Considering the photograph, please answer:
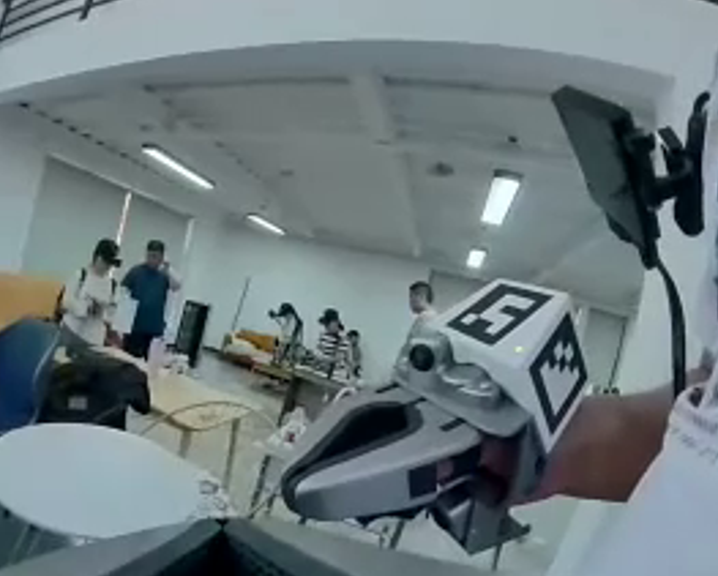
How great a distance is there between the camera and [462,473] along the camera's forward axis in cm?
21.8

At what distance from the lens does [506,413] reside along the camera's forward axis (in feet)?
0.74

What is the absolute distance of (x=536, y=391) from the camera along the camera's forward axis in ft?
0.73

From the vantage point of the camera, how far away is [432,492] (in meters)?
0.20

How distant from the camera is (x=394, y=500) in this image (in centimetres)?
19.9

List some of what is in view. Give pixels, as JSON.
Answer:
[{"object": "table", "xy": [96, 479]}]

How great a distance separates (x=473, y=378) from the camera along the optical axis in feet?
0.79

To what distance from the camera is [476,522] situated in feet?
0.76
